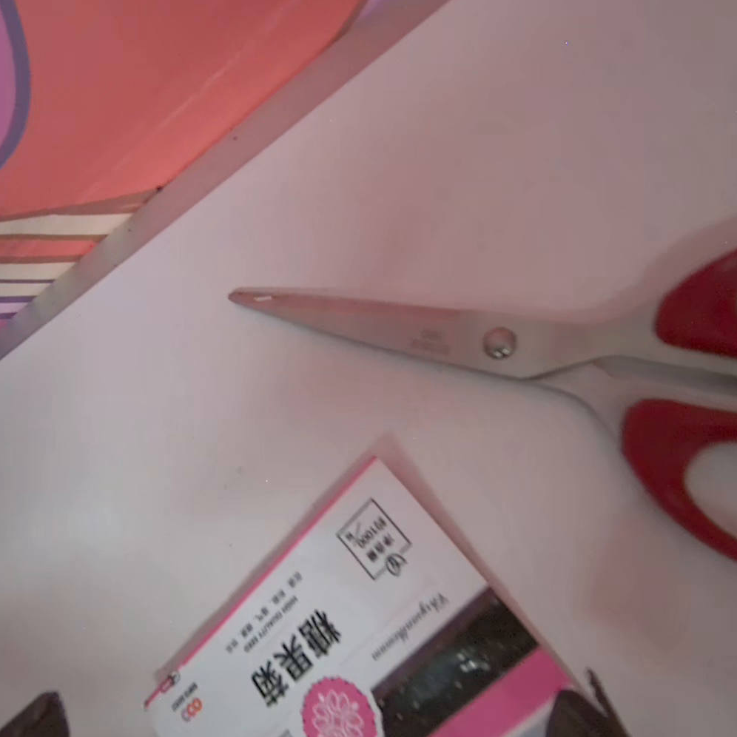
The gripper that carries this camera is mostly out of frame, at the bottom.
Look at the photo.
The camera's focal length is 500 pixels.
How far sideways must you move the gripper to be aligned with the mixed-flower packet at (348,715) (cm)? Answer in a sentence.
Answer: The left/right gap between the gripper fingers and the mixed-flower packet measures 0.9cm right.
If the end effector travels 1cm straight along where it's pointed, does it stop short of the mixed-flower packet? (Y/N)
Answer: Y
